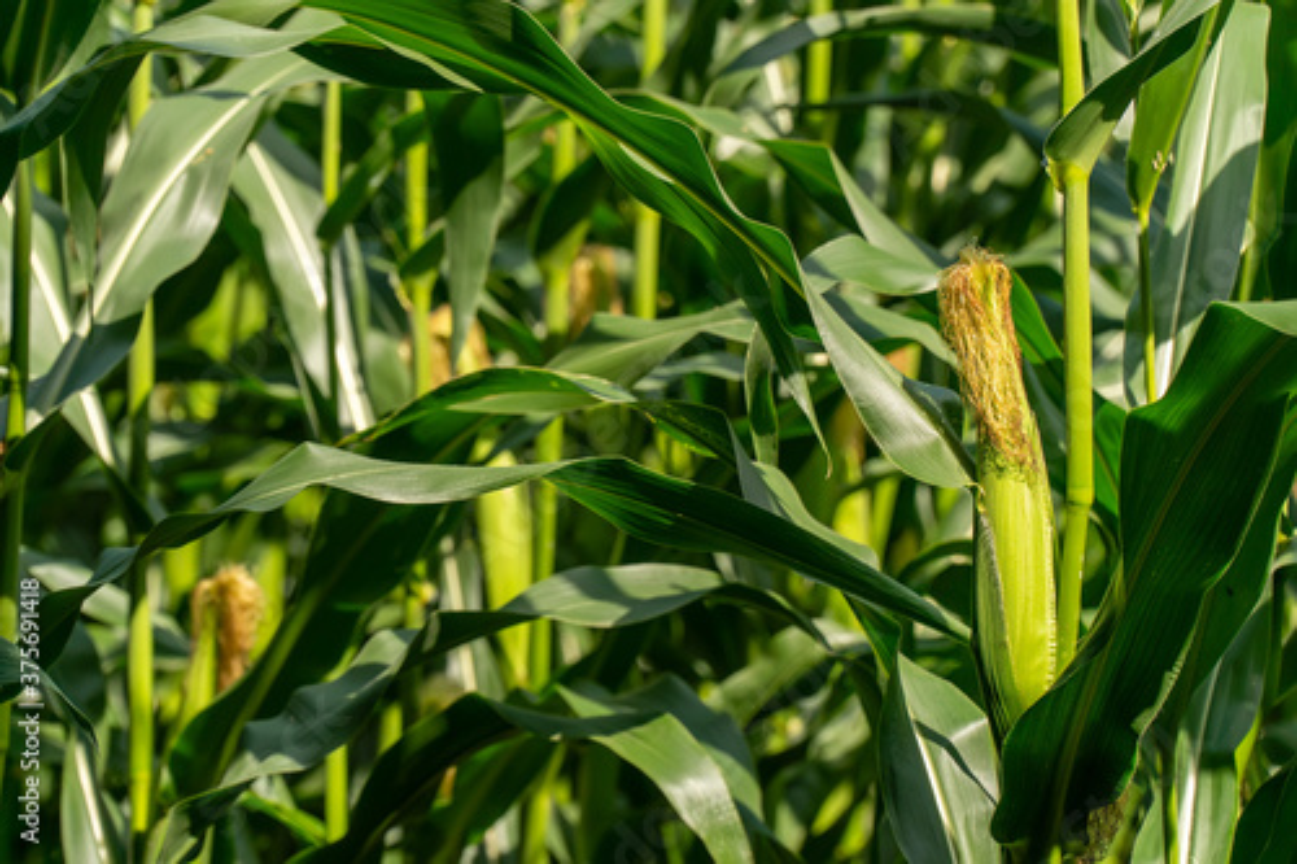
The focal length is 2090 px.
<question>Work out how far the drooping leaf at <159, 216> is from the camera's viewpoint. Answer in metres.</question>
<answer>around 1.53 m</answer>
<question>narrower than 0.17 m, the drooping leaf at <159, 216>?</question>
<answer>yes</answer>
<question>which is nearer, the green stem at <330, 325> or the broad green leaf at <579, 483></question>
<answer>the broad green leaf</answer>
